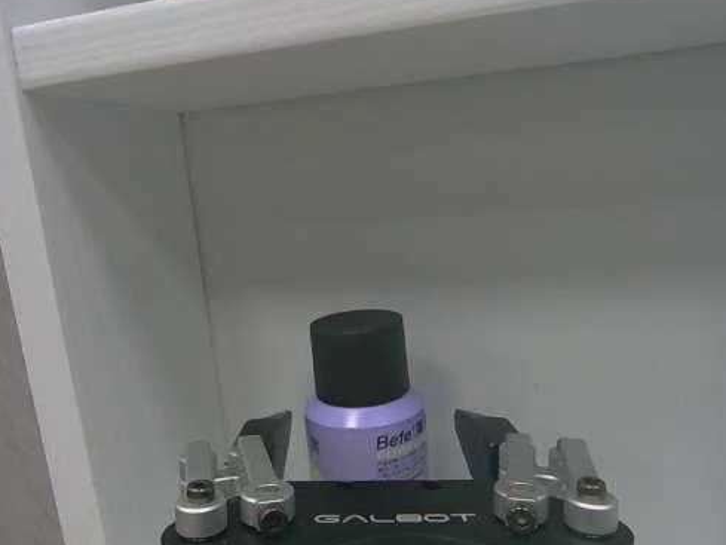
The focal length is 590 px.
i need the depth for the spot at pixel (685, 294)
(in centimetres) Roughly is fine. Tell me briefly.
Estimated at 22 centimetres.

Figure out whether the spot at pixel (45, 386) or the spot at pixel (508, 325) is nearer the camera. Answer in a sentence.
The spot at pixel (45, 386) is the nearer one.

Next, the distance between the spot at pixel (670, 281) and the spot at pixel (662, 459). (in centimetres) Roughly is fine. Tell me briefly.
About 7 centimetres, straight-line.

What's the spatial distance between the spot at pixel (45, 386) and the spot at pixel (186, 398)? (in centimetres) Roughly is fine. Tell me briefly.
Straight line: 7 centimetres.

